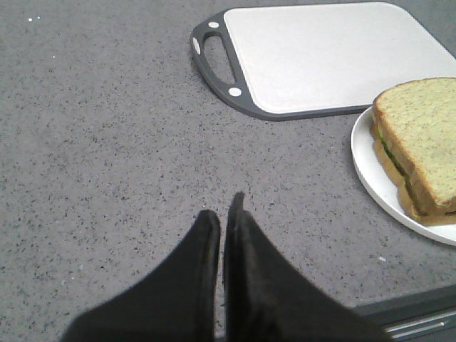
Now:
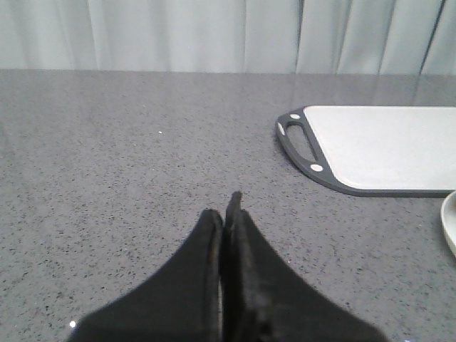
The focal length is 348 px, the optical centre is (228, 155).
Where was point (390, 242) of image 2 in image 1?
[302, 170]
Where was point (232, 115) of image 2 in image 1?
[141, 27]
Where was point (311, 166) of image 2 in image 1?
[229, 90]
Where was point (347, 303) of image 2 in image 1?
hidden
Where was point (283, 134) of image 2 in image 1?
[199, 53]
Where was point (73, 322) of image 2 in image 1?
out of view
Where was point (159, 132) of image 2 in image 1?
[53, 57]
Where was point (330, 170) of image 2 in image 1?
[249, 93]
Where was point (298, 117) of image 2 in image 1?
[218, 25]
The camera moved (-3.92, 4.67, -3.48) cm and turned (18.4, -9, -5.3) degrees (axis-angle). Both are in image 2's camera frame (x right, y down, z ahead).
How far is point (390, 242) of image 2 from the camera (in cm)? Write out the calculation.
Same point in image 1: (302, 170)
Lens distortion: small
With the camera's turn undone = (302, 170) rotated by (-18.4, 9, 5.3) degrees = (362, 302)
Disparity in y = 302 - 242 = 60 px
Pixels from centre = 302 - 155 = 147 px
Depth = (focal length · move down - pixels from centre · move ahead) / disparity = (348 · 4.67 - 147 · (-3.48)) / 60 = (1625.16 - (-511.56)) / 60 = 2136.72 / 60 = 35.6 cm
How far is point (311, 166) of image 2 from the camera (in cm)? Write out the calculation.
Same point in image 1: (229, 90)
Lens distortion: small
With the camera's turn undone = (229, 90) rotated by (-18.4, 9, 5.3) degrees = (285, 206)
Disparity in y = 206 - 166 = 40 px
Pixels from centre = 206 - 155 = 51 px
Depth = (focal length · move down - pixels from centre · move ahead) / disparity = (348 · 4.67 - 51 · (-3.48)) / 40 = (1625.16 - (-177.48)) / 40 = 1802.64 / 40 = 45.1 cm
